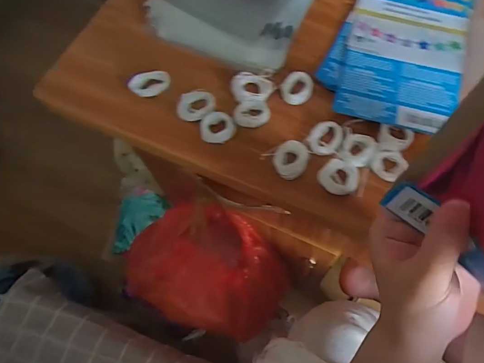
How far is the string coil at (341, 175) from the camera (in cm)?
31.8
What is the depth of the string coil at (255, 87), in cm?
34.7
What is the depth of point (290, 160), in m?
0.323
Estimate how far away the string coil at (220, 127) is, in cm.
33.1
